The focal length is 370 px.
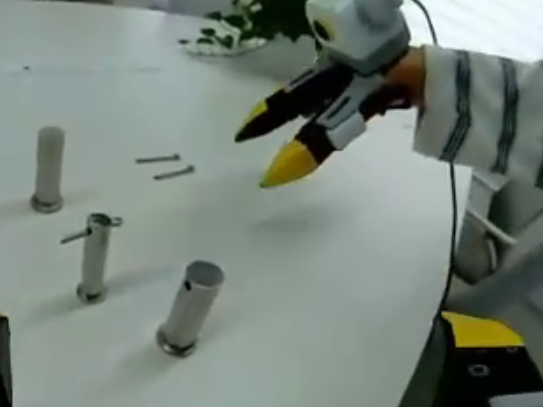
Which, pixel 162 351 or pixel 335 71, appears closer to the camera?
pixel 162 351

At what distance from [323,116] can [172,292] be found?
7.06 inches

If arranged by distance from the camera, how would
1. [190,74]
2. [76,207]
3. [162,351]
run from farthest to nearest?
[190,74] → [76,207] → [162,351]

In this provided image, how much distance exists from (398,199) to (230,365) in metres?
0.41

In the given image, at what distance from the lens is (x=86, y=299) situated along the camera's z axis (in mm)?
207

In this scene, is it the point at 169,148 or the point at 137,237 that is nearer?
the point at 137,237

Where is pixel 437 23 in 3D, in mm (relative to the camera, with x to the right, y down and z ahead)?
(1158, -1143, 2105)

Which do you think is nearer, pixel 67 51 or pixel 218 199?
pixel 218 199

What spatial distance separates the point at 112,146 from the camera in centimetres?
35.8

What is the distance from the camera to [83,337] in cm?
18.6

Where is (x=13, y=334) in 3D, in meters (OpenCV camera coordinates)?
(-0.140, 0.079, 0.163)

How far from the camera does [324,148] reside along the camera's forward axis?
0.29 meters

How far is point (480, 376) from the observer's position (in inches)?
2.97

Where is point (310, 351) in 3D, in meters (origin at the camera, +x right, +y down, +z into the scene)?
(0.031, 0.106, 0.251)

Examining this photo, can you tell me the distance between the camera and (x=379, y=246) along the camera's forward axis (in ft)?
1.34

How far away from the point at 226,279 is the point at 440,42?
2.45 metres

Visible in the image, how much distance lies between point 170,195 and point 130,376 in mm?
187

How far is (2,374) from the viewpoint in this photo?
7.2 cm

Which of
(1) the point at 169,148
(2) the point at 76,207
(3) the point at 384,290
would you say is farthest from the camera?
(1) the point at 169,148

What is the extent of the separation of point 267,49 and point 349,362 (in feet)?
2.81

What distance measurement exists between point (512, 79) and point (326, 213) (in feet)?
0.81

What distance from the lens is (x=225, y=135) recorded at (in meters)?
0.48

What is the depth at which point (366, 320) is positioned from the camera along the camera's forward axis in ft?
0.98
